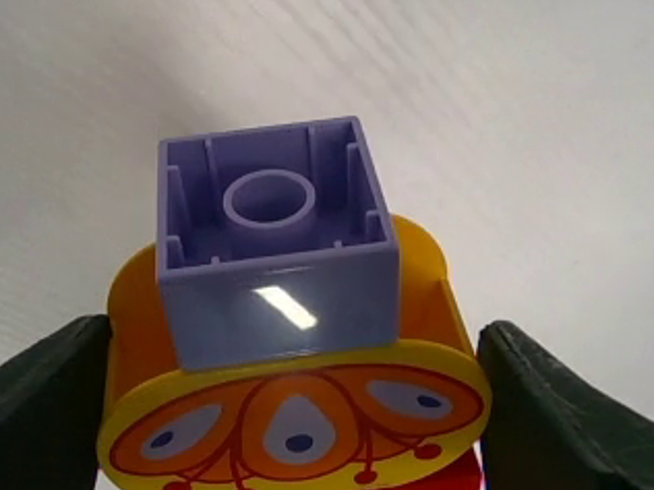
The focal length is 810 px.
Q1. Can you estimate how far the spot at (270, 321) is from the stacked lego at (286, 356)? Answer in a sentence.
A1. The stacked lego at (286, 356) and the spot at (270, 321) sit about 0.3 inches from each other.

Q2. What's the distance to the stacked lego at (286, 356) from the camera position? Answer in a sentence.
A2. Along the camera's viewing axis, the stacked lego at (286, 356) is 4.4 inches out.

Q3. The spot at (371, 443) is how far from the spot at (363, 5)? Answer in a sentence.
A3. Measured in 3D, the distance from the spot at (363, 5) to the spot at (371, 443) is 4.7 inches.

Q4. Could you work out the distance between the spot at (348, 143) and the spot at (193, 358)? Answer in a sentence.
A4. Taking depth into account, the spot at (348, 143) and the spot at (193, 358) are 1.5 inches apart.

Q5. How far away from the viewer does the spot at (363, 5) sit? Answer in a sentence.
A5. The distance from the camera to the spot at (363, 5) is 8.0 inches.

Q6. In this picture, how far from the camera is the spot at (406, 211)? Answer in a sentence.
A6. The spot at (406, 211) appears at a camera distance of 10.0 inches.

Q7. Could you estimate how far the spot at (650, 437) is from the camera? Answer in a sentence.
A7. The camera's distance to the spot at (650, 437) comes out to 3.6 inches.

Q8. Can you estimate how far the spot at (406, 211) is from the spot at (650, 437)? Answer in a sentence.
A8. Measured point to point, the spot at (650, 437) and the spot at (406, 211) are 6.6 inches apart.

